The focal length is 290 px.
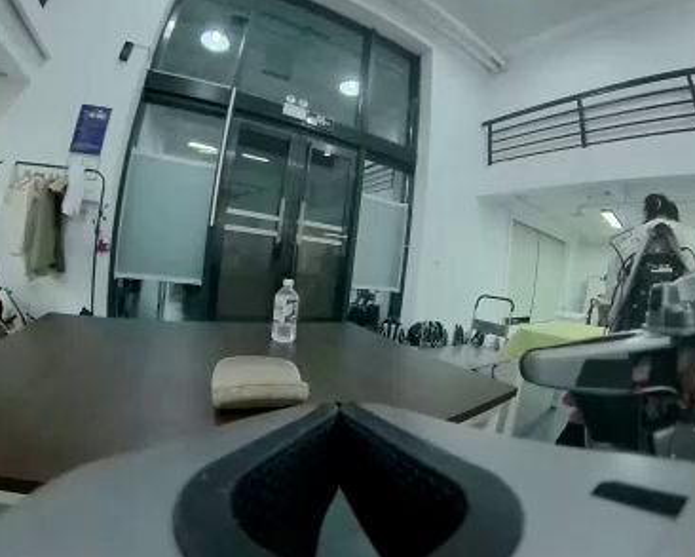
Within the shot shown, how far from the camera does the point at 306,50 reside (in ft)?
10.162

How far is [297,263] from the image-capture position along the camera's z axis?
3.259m

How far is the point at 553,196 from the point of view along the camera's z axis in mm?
3768

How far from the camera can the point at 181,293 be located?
2.776 m

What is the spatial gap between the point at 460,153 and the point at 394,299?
2439 mm

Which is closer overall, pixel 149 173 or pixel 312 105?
pixel 149 173

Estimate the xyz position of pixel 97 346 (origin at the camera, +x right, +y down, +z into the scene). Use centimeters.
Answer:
(-60.6, 17.7, 55.4)

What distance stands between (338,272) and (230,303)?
133.9 centimetres

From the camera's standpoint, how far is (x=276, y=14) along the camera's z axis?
9.312 ft

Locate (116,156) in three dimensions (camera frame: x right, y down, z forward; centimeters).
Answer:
(-204.8, -106.7, 197.5)

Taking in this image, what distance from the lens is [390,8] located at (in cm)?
321.3

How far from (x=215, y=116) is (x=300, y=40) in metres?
1.649

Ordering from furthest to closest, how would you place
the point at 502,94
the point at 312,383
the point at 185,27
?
the point at 502,94, the point at 185,27, the point at 312,383

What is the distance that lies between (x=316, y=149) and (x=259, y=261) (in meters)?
1.514

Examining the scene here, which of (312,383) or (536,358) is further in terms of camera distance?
(312,383)

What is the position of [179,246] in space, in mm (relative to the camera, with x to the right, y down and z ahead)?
(-1712, -318, 2636)

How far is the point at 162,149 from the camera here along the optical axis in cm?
245.6

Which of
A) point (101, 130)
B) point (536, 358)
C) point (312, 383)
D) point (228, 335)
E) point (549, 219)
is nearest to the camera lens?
point (536, 358)

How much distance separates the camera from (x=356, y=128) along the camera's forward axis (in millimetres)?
3375

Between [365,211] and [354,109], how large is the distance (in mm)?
1426

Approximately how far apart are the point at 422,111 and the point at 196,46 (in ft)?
10.461

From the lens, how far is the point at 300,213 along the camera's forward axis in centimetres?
322.7
